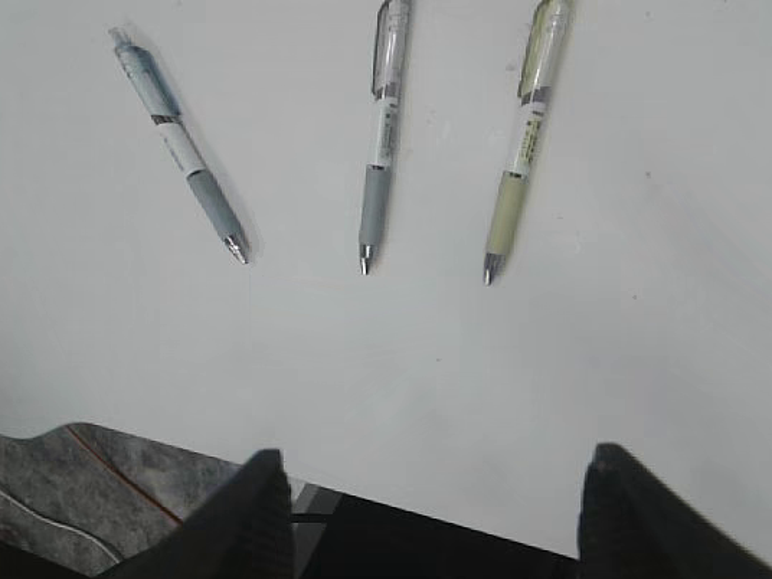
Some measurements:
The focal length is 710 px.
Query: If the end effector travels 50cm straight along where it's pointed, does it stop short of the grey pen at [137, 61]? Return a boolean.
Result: False
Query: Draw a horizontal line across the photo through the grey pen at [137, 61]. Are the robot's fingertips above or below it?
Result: Below.
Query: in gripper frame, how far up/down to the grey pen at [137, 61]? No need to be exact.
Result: Up 4cm.
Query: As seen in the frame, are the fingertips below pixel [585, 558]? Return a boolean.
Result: False.
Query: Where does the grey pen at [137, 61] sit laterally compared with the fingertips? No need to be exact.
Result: Left 15cm.
